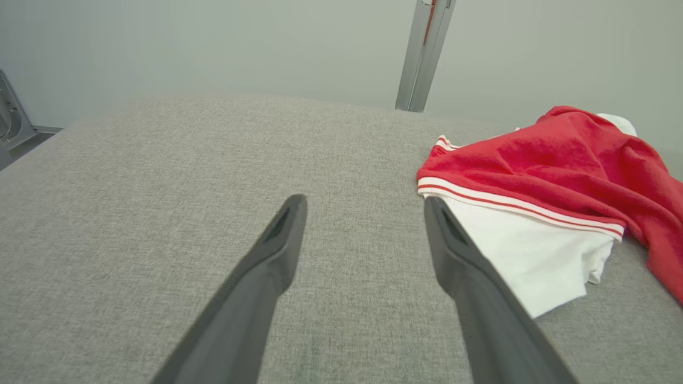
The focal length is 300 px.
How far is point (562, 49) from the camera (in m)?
0.62
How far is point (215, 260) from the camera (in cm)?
17.8
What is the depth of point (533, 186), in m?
0.24
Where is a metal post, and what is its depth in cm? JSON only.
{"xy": [426, 43], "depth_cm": 62.4}
